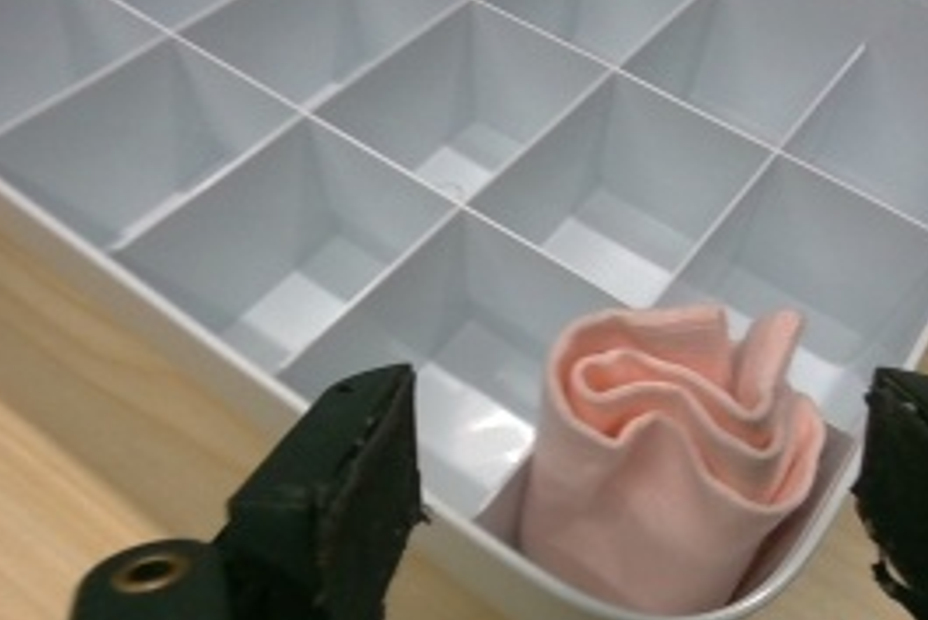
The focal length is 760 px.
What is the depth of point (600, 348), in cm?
16.0
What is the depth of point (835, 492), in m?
0.150
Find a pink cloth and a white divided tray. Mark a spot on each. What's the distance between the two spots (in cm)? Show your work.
Pink cloth: pixel (681, 432), depth ≈ 15.4 cm
White divided tray: pixel (358, 159), depth ≈ 23.2 cm
Difference across the image ≈ 11.6 cm
Depth difference = 23.2 - 15.4 = 7.8 cm
Distance = √(difference across the image² + depth difference²) = √(11.6² + 7.8²) = 14.0 cm
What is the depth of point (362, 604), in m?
0.077
